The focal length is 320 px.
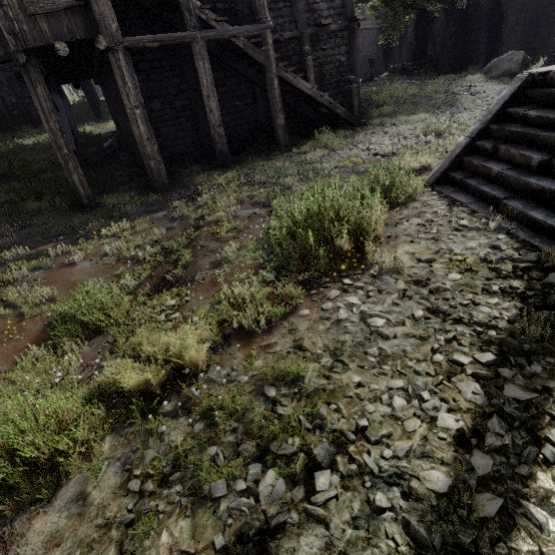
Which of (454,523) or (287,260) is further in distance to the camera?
(287,260)

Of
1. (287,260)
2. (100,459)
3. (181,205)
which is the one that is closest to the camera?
(100,459)

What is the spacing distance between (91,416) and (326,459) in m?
2.14

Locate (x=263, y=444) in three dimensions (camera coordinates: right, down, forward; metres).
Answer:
(-0.10, 1.21, 2.26)

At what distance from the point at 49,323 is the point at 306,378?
498 centimetres

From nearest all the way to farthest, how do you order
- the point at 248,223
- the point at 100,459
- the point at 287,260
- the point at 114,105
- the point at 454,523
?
the point at 454,523 < the point at 100,459 < the point at 287,260 < the point at 248,223 < the point at 114,105

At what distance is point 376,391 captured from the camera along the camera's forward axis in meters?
2.51

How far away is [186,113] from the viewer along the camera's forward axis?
495 inches

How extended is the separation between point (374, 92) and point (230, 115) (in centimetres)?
958

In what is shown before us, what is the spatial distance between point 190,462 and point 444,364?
2154 millimetres

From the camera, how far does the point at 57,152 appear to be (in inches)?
380

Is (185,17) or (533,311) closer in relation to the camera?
(533,311)

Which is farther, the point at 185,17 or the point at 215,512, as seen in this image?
the point at 185,17

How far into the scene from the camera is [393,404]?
236cm

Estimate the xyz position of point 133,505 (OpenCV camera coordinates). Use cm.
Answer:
(-98, 155, 213)

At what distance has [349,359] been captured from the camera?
286cm

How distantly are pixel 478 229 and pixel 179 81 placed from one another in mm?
11881

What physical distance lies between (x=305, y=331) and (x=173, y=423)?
1499 mm

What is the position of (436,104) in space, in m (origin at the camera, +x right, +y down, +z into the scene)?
(6.78, -7.31, 13.68)

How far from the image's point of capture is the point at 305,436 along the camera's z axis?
2309mm

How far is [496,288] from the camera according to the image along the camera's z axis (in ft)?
10.7

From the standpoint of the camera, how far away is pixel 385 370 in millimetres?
2680

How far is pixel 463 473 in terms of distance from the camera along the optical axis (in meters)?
1.84
